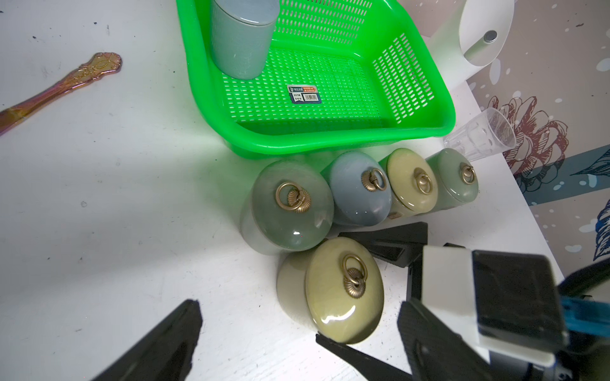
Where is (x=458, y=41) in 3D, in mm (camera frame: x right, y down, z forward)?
(291, -250, 394)

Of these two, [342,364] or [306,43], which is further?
[306,43]

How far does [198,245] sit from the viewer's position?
22.7cm

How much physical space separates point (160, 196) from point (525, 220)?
73.9 centimetres

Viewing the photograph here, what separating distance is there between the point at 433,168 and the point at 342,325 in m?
0.242

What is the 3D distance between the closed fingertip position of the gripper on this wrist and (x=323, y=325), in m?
0.086

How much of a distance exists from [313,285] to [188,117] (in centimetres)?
23.6

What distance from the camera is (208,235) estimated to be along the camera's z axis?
0.234m

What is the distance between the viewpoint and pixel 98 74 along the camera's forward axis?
240 millimetres

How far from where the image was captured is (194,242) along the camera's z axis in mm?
227

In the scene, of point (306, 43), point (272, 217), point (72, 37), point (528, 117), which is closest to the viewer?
point (272, 217)

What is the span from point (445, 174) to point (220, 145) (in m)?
0.302

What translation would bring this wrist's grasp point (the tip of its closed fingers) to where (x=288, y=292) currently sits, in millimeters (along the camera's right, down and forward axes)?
(-12, 45, 110)

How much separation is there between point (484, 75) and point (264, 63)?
0.722 meters

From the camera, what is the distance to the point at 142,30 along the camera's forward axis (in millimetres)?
281

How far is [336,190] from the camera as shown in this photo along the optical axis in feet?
0.698

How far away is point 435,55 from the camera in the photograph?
1.427 ft

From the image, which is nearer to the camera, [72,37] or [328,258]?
[328,258]

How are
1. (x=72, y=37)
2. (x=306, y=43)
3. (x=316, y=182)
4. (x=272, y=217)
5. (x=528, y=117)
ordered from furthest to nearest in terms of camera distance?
(x=528, y=117) → (x=306, y=43) → (x=72, y=37) → (x=316, y=182) → (x=272, y=217)

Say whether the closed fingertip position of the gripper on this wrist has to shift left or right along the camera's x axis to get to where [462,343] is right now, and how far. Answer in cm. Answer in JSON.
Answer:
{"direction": "right", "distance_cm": 5.2}

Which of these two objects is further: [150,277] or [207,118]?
[150,277]

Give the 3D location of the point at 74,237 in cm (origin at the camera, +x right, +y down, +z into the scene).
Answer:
(-20.4, 4.3, 19.2)

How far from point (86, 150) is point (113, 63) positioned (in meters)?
0.107

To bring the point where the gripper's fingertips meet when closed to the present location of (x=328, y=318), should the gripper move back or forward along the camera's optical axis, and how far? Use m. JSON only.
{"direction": "forward", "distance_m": 0.069}

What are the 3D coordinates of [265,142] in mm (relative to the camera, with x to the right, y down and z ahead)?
(-31, -35, 185)

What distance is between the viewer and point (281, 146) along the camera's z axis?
190mm

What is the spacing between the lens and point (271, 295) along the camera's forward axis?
239 millimetres
